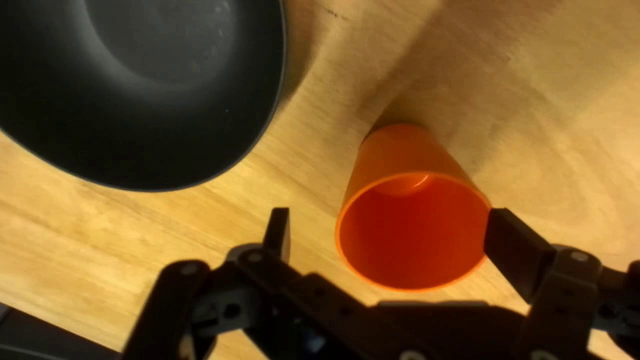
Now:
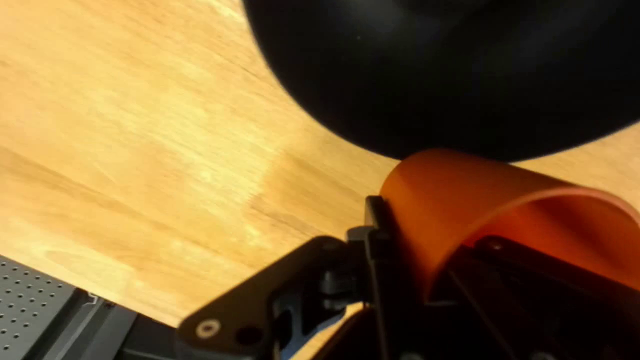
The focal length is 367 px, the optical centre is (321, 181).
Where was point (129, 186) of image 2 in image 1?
out of view
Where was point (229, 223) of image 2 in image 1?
[65, 201]
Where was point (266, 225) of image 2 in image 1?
[101, 204]
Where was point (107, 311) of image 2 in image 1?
out of view
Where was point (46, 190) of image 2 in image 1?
out of view
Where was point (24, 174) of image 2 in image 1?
out of view
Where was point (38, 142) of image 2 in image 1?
out of view
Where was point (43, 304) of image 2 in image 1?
out of view
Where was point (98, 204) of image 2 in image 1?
out of view
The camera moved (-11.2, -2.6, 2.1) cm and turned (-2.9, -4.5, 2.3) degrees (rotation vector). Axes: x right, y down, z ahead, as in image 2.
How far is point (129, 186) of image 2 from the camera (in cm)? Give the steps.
Same point in image 1: out of view, so can't triangulate
Estimated depth: about 29.1 cm
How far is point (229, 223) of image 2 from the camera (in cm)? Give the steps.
Same point in image 1: (65, 201)
Lens distortion: small
With the camera's turn undone = (65, 201) rotated by (2.9, 4.5, -2.3) degrees = (107, 191)
Parallax in x = 107 - 229 = -122 px
Pixels from centre = 107 - 321 = -214 px
Depth = (focal length * move right - pixels from centre * move ahead) / parallax = (367 * (-11.2) - (-214) * 2.1) / (-122) = (-4110.4 - (-449.4)) / (-122) = -3661 / (-122) = 30.0 cm
